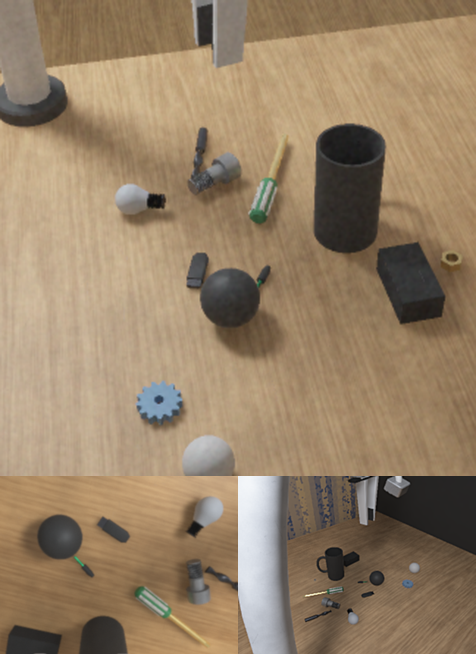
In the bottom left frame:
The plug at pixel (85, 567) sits 37 cm from the camera.
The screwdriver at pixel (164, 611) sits 38 cm from the camera.
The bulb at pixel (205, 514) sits 34 cm from the camera.
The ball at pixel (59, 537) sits 30 cm from the camera.
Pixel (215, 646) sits 42 cm from the camera.
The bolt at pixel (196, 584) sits 37 cm from the camera.
